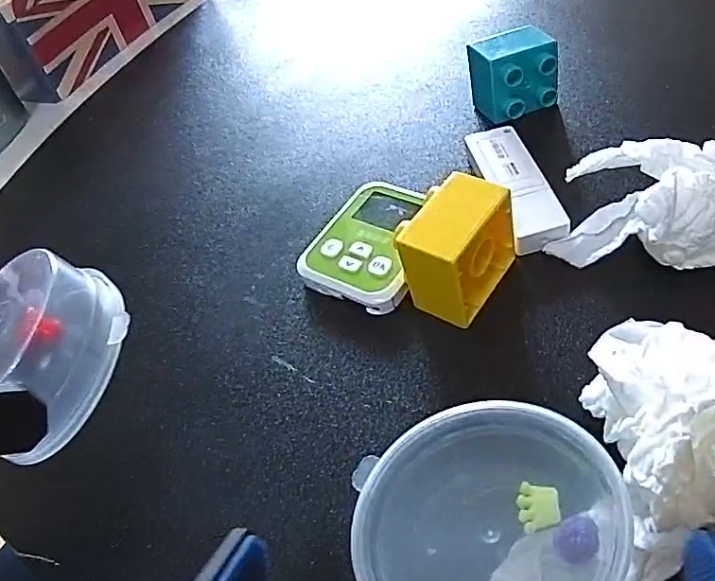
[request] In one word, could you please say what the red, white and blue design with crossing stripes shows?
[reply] Flag
[request] The surface at [270, 6] and the crumpled tissue at [699, 431]: which one is nearer to the camera?
[reply] the crumpled tissue at [699, 431]
[request] If you stretched a string from the surface at [270, 6] straight to the crumpled tissue at [699, 431], how long would it be?
[reply] 0.380 m
[request] What distance separates the surface at [115, 48] from the camera?
[reply] 0.402 m
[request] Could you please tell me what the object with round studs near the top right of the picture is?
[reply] It is a toy building block.
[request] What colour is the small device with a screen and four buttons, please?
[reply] The device is green and white.
